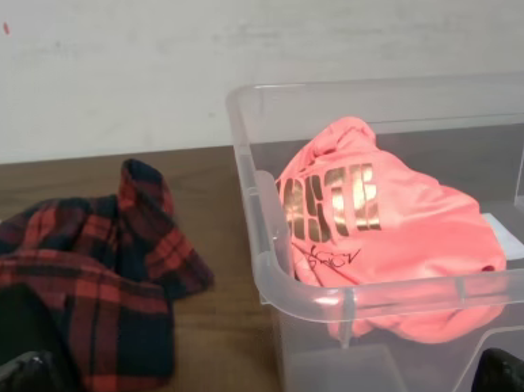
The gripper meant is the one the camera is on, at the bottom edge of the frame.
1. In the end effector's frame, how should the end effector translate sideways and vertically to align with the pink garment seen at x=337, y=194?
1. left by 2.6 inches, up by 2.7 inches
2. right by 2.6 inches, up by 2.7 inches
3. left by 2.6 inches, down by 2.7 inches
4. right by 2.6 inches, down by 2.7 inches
4
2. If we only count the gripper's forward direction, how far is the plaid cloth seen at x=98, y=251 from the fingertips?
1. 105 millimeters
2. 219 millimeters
2
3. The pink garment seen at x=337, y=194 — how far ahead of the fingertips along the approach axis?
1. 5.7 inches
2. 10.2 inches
2
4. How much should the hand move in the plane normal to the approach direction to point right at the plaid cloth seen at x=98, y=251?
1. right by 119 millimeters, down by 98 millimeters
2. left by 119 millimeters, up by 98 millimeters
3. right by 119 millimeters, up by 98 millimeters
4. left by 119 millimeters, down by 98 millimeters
4
